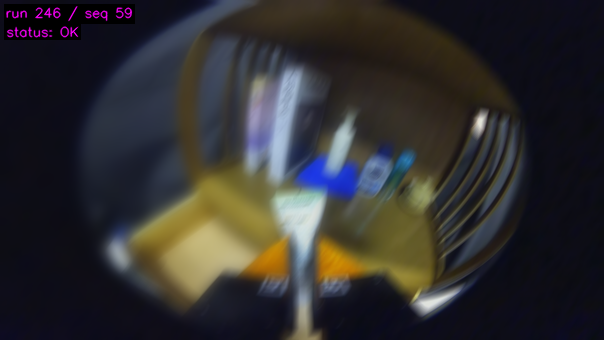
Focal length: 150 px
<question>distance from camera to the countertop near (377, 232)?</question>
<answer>25.6 centimetres</answer>
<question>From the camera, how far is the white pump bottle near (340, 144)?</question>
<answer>33.1 centimetres</answer>
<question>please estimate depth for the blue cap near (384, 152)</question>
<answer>29.4 centimetres</answer>
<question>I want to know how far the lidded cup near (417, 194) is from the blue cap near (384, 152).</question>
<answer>15.0 centimetres</answer>
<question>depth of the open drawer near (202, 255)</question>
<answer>24.2 centimetres</answer>
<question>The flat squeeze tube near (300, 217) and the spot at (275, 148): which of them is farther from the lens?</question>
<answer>the spot at (275, 148)</answer>
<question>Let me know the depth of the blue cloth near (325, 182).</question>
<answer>33.7 centimetres</answer>
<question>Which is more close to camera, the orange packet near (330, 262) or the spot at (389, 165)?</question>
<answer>the orange packet near (330, 262)</answer>
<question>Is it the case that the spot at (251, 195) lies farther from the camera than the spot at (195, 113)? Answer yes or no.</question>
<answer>yes</answer>
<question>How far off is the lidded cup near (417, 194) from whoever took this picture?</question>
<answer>29.8 centimetres</answer>
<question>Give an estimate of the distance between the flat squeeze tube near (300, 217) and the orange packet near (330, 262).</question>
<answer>6.4 centimetres</answer>
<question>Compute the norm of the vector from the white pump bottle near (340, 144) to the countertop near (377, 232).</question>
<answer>22.5 centimetres</answer>
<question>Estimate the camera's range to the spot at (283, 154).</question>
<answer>29.5 centimetres</answer>
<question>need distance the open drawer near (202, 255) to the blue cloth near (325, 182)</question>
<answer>34.4 centimetres</answer>
